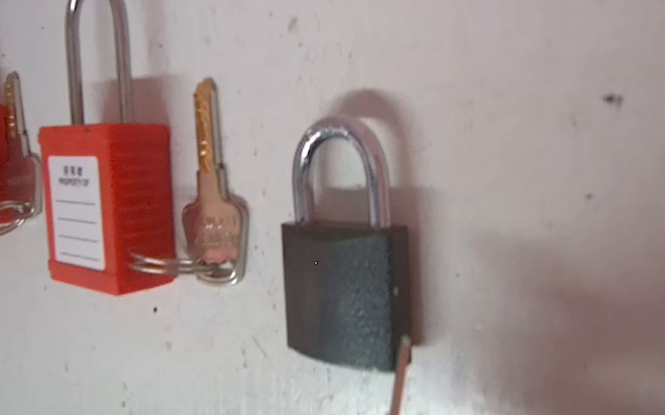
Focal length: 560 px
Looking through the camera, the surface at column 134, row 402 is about 20 cm away.
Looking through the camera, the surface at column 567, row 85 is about 10 cm away.
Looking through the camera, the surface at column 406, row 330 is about 12 cm away.
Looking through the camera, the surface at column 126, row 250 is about 16 cm away.
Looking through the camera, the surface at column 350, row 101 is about 13 cm away.
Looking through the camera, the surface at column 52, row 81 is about 21 cm away.
